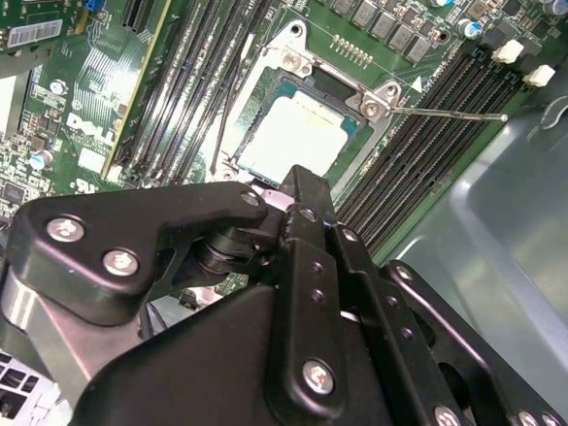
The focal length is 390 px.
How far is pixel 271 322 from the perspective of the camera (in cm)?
7.8

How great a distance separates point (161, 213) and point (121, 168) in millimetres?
130

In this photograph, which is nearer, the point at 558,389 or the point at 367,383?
the point at 367,383

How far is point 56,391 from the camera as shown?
24.3 centimetres

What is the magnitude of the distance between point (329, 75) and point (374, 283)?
12.3 centimetres

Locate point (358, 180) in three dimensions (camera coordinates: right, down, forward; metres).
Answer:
(0.043, -0.018, 0.221)

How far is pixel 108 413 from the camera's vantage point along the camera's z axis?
1.94 inches

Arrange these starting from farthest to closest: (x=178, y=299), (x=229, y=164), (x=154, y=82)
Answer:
(x=178, y=299)
(x=229, y=164)
(x=154, y=82)

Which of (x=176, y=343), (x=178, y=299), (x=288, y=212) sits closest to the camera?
(x=176, y=343)

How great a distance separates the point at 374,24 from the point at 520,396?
155 millimetres

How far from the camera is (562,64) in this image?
18.7cm

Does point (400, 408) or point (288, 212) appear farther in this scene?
point (288, 212)

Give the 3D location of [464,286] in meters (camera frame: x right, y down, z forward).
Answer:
(0.086, 0.035, 0.183)

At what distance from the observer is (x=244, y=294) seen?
8.4 centimetres

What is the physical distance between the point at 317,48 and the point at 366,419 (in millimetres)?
164

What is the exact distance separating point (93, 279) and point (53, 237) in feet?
0.036

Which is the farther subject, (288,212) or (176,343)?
(288,212)

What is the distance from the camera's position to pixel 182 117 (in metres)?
0.200

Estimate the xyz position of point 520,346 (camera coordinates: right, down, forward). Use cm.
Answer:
(8.9, 5.1, 14.6)

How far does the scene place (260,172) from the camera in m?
0.211

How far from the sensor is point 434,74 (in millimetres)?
191

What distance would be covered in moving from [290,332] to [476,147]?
184 millimetres

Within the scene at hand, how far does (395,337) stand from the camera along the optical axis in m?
0.083
